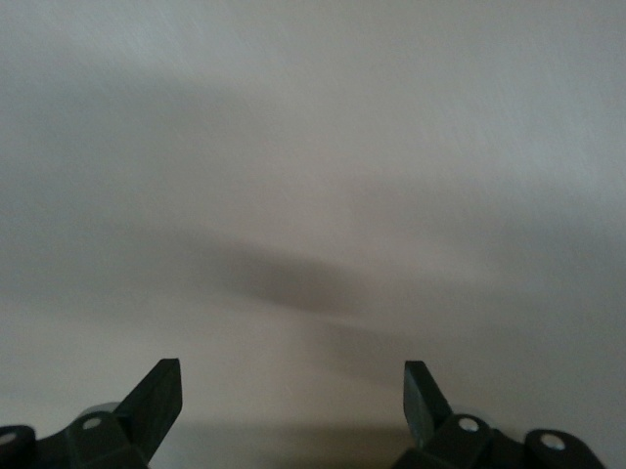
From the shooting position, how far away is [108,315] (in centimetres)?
23.1

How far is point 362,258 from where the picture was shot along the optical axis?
0.690ft

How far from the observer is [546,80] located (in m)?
0.18

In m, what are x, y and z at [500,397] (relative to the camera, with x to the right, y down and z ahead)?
(0.114, 0.098, 0.233)

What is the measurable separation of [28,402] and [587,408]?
1.194 ft

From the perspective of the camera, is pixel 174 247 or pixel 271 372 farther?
pixel 271 372

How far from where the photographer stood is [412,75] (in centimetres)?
18.0

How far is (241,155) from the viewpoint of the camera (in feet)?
0.65

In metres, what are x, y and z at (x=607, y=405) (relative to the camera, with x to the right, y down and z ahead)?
(0.179, 0.103, 0.231)

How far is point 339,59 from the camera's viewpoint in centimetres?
18.0

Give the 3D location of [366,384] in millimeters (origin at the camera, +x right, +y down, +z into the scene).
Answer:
(31, 91, 236)

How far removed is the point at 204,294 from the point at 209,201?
56mm

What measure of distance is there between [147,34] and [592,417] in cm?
33.3

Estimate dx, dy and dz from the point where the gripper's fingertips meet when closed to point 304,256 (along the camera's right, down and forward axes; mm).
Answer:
(4, -52, 48)

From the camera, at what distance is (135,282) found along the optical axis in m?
0.22

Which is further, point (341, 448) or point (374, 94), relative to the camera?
point (341, 448)

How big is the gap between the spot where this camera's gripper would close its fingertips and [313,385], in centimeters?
8.1

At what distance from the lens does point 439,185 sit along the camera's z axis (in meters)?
0.20

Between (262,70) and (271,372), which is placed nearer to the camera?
(262,70)

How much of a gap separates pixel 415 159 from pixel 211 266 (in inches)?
4.96

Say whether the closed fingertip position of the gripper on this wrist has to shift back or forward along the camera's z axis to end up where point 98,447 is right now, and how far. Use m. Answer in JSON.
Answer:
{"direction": "back", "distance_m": 0.072}

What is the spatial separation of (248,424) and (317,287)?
111 millimetres

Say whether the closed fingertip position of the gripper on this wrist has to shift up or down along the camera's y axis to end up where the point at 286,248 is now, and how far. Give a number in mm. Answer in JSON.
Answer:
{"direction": "up", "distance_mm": 57}

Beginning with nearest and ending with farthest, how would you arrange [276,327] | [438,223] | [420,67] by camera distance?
[420,67] < [438,223] < [276,327]

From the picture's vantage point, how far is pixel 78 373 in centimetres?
24.6

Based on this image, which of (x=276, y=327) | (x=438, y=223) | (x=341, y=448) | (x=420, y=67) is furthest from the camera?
(x=341, y=448)

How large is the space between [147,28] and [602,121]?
0.735ft
